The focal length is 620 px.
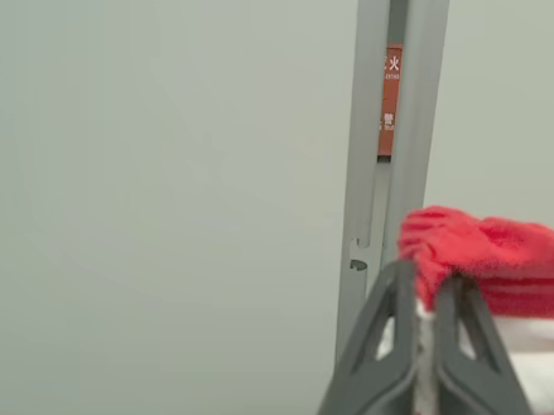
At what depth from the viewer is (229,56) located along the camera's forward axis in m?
0.58

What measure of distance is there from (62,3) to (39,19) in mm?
22

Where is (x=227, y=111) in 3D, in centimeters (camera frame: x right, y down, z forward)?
(-4.2, -8.8, 59.7)

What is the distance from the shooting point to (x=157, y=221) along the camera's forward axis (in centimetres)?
62.2

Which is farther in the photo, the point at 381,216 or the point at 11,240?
the point at 381,216

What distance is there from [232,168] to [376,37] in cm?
18.6

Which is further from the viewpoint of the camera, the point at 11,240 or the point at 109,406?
the point at 109,406

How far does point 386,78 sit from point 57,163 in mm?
312

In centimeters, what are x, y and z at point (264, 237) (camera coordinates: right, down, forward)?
(-1.1, 3.1, 64.6)

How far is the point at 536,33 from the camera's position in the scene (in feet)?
1.97

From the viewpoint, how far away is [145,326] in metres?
0.66

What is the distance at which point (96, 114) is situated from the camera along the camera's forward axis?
581mm

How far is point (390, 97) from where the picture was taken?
62.0 cm

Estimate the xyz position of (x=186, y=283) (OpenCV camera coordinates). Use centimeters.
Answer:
(-8.8, 7.7, 65.0)

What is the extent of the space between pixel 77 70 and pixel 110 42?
1.42 inches

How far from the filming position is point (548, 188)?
0.67m

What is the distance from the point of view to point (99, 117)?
58.3cm

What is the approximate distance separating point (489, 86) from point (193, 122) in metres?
0.29

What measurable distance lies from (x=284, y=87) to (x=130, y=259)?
22.2cm

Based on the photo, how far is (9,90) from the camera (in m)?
0.57
